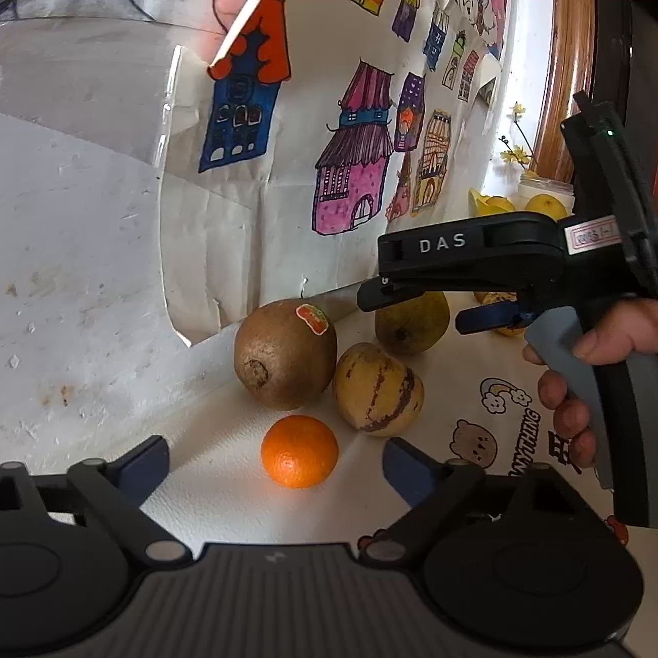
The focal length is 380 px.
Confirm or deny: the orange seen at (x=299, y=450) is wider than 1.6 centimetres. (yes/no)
yes
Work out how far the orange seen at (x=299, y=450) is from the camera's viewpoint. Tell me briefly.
Looks like 15 centimetres.
